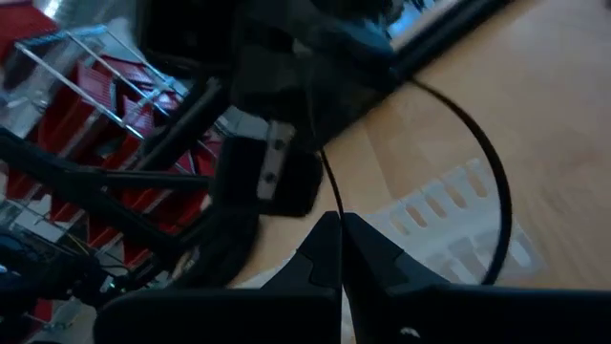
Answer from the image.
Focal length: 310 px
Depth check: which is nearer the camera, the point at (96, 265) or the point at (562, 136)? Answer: The point at (562, 136)
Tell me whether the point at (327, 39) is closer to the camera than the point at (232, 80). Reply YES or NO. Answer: YES
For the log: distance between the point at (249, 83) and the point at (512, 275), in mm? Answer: 166 mm
